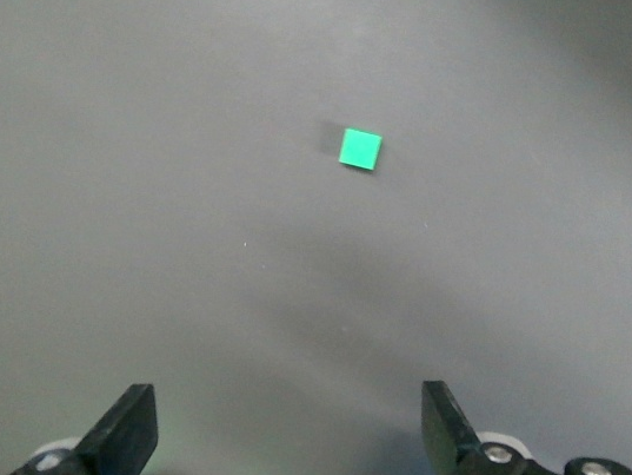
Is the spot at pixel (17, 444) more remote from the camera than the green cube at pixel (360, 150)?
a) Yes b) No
a) Yes
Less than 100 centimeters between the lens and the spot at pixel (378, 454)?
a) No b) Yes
b) Yes
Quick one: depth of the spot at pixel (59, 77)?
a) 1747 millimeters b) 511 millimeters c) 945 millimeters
b) 511 millimeters
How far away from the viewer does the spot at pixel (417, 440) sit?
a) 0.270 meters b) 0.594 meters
b) 0.594 meters
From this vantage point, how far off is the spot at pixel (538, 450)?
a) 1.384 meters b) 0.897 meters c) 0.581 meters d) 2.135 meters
c) 0.581 meters
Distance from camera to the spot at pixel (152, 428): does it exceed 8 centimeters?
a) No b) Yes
b) Yes
